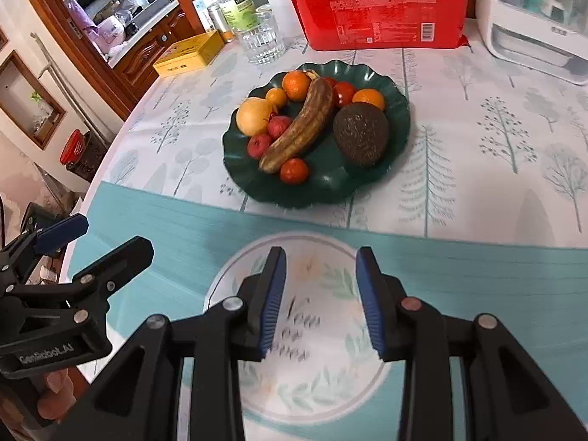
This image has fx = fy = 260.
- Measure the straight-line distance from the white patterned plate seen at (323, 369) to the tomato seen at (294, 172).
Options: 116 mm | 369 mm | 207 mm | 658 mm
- 207 mm
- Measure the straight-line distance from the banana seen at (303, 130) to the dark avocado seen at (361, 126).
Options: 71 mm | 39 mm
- 71 mm
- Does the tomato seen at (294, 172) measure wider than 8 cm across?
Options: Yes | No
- No
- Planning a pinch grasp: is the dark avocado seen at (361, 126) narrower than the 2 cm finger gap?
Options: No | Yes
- No
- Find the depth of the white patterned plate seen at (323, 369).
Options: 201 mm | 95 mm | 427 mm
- 201 mm
